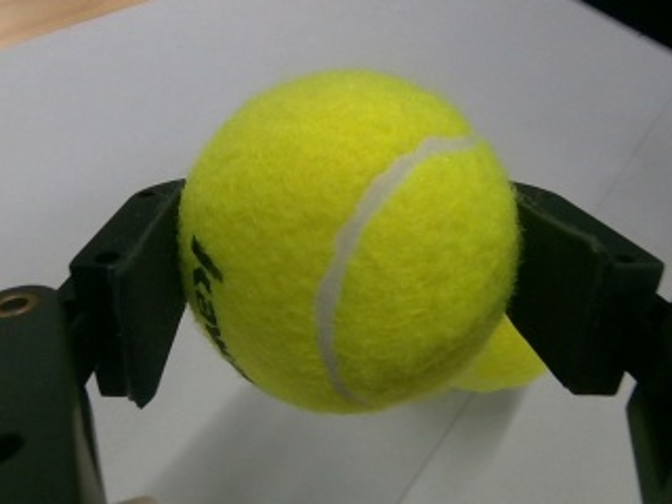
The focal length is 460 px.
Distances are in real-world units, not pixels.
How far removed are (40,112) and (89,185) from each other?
57mm

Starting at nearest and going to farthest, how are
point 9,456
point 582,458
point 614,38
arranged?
1. point 9,456
2. point 582,458
3. point 614,38

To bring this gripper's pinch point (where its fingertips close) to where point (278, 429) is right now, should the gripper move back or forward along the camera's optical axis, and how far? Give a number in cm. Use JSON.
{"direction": "forward", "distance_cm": 5.9}

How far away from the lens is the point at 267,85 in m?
0.272

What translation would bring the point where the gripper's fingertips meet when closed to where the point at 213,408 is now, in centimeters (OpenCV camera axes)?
(-4.4, 6.2, 5.8)

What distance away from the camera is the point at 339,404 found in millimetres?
87

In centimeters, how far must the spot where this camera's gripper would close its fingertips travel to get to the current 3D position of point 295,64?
21.8

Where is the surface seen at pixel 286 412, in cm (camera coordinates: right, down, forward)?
(-1.9, 6.1, 17.1)

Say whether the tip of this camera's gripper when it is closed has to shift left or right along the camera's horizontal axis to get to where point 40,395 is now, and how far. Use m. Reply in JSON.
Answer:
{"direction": "left", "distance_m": 0.035}

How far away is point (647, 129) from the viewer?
345 millimetres

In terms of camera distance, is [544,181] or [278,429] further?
[544,181]

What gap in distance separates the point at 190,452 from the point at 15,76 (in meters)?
0.218

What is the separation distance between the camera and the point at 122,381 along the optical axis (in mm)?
78

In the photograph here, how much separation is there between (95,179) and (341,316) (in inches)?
7.09

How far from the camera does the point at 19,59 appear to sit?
241 mm

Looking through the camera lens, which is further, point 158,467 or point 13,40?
point 13,40

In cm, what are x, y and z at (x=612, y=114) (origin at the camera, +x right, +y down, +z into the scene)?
(20.4, -10.2, 34.7)

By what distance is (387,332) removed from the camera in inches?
3.03

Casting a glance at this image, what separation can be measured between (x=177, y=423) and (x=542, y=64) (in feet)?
1.197

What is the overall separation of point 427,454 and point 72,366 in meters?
0.148

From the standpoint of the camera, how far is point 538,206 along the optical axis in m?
0.098

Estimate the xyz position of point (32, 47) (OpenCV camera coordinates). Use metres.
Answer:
(-0.173, -0.117, 0.248)

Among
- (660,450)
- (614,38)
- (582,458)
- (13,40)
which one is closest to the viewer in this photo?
(660,450)

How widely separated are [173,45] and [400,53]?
0.155 meters

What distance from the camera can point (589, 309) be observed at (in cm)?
8.2

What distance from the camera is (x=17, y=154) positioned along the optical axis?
0.206m

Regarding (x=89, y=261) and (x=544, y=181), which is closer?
(x=89, y=261)
